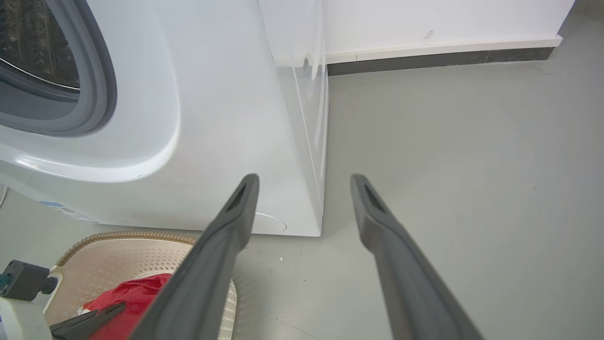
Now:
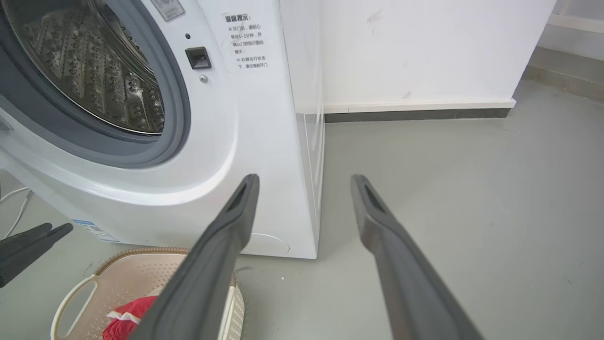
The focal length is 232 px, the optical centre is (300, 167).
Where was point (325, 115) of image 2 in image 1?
[328, 66]
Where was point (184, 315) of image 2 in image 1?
on the gripper
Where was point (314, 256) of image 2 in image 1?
[317, 233]
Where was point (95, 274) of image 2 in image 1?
[58, 264]
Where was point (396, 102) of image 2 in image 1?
[414, 44]
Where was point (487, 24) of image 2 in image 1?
out of view
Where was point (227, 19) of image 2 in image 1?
out of view
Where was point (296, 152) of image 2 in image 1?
[274, 93]
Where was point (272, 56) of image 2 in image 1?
out of view
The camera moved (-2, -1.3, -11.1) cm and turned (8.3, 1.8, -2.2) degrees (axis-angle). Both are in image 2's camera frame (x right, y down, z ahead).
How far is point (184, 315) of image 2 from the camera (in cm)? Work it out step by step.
Same point in image 1: it moves with the camera, so can't triangulate
Estimated depth ≈ 5.5 cm
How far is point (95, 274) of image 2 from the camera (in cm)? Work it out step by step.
Same point in image 1: (58, 264)
Lens distortion: too large to triangulate
Estimated depth ≈ 43.7 cm
